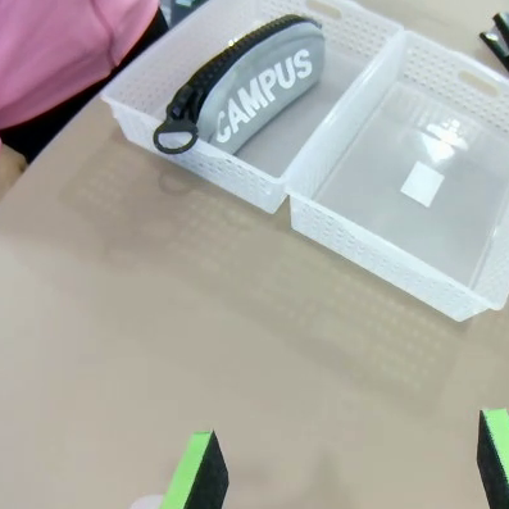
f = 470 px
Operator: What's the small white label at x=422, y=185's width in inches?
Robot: 1.3 inches
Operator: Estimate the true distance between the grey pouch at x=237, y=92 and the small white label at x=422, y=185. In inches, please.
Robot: 8.7 inches
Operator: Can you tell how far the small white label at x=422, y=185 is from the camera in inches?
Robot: 19.2 inches
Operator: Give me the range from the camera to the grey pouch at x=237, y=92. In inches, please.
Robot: 17.1 inches
